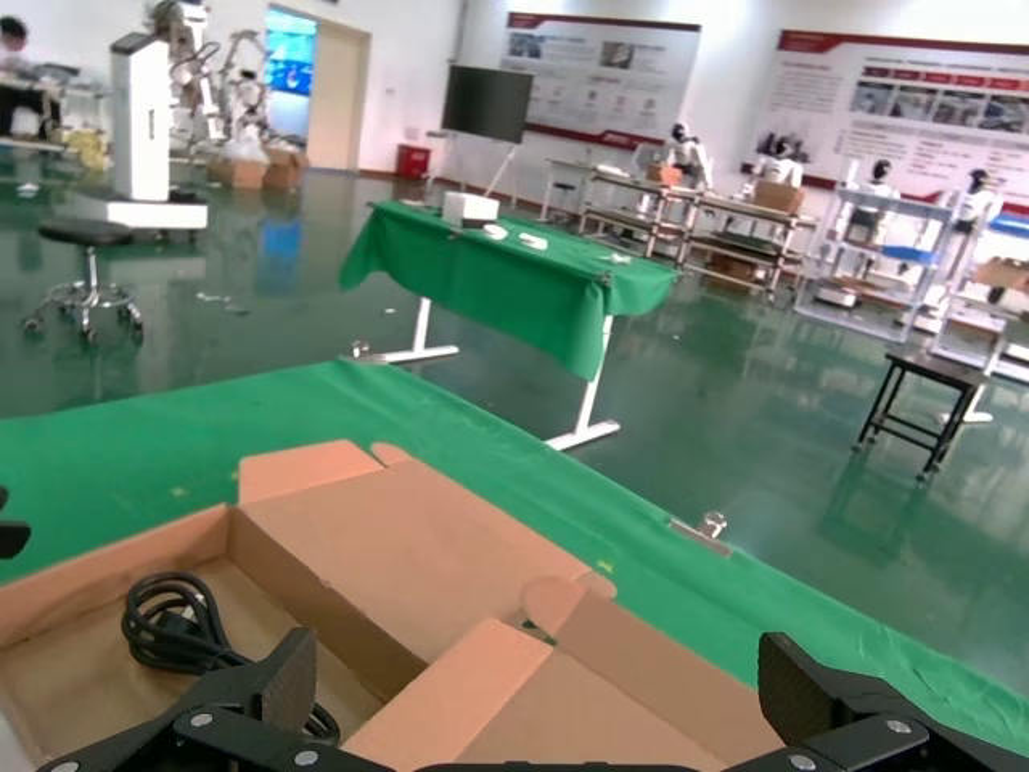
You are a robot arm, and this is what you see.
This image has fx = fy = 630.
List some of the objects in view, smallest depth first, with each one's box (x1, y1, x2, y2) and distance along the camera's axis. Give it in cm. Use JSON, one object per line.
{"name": "coiled black cable", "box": [121, 573, 341, 746], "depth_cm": 42.4}
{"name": "open cardboard box", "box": [0, 442, 780, 770], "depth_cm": 45.5}
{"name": "black stool", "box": [854, 351, 987, 482], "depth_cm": 226.2}
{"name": "white box", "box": [442, 191, 498, 228], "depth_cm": 233.5}
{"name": "black stool", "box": [24, 217, 143, 344], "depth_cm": 257.7}
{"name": "white humanoid robot", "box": [926, 169, 1003, 317], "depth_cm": 407.6}
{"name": "wall poster board", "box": [751, 31, 1029, 209], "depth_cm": 448.5}
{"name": "white humanoid robot", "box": [831, 159, 900, 246], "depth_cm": 460.7}
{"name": "open cardboard box", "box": [754, 180, 806, 214], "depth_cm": 484.0}
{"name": "white humanoid robot", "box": [751, 138, 804, 188], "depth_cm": 497.6}
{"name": "white humanoid robot", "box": [664, 122, 714, 190], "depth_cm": 531.0}
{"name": "wall poster board", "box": [502, 13, 701, 150], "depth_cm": 566.6}
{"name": "black monitor", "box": [442, 66, 532, 143], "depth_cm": 572.6}
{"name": "open cardboard box", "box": [207, 159, 267, 190], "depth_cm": 605.6}
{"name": "open cardboard box", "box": [264, 146, 310, 190], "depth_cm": 626.0}
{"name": "red box", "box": [396, 145, 431, 180], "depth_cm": 635.0}

